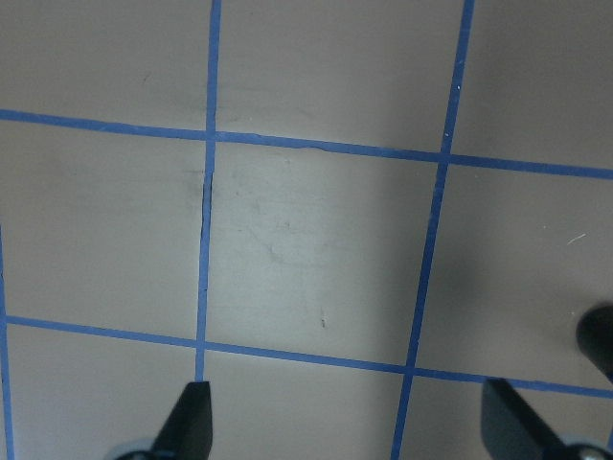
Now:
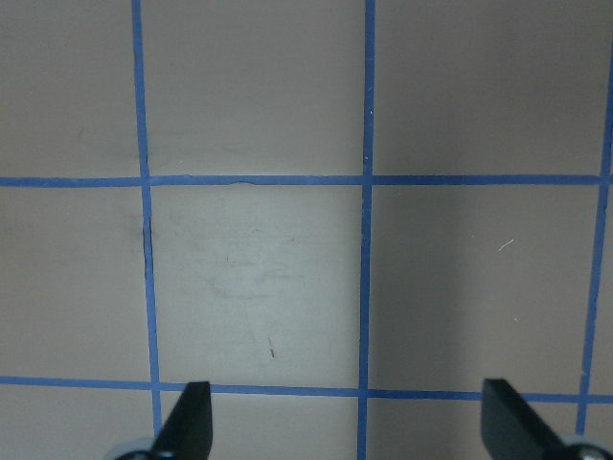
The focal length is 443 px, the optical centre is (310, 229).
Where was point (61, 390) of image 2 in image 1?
[104, 340]
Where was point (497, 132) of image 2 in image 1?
[587, 122]
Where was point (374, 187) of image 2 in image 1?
[450, 166]
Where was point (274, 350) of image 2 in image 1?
[325, 320]
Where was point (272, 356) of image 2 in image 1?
[322, 326]
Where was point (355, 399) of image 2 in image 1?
[401, 375]
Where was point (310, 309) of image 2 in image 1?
[367, 283]
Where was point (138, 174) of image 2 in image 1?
[203, 128]
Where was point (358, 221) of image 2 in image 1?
[429, 200]
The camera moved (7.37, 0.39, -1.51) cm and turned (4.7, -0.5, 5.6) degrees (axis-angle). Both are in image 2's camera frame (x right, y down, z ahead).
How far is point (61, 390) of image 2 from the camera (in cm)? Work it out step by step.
Same point in image 1: (104, 340)
Lens distortion: small
Corrected for the turn = (104, 340) rotated by (-4.7, 0.5, -5.6) degrees = (117, 399)
Shift in x = 117 - 61 = 56 px
Pixels from centre = 117 - 310 = -193 px
Depth = (focal length * move right - pixels from centre * move ahead) / shift = (443 * 7.37 - (-193) * (-1.51)) / 56 = (3264.91 - 291.43) / 56 = 2973.48 / 56 = 53.1 cm
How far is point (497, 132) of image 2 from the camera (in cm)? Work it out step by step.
Same point in image 1: (587, 122)
Lens distortion: small
Corrected for the turn = (587, 122) rotated by (-4.7, 0.5, -5.6) degrees = (577, 133)
Shift in x = 577 - 497 = 80 px
Pixels from centre = 577 - 310 = 267 px
Depth = (focal length * move right - pixels from centre * move ahead) / shift = (443 * 7.37 - 267 * (-1.51)) / 80 = (3264.91 - (-403.17)) / 80 = 3668.08 / 80 = 45.9 cm
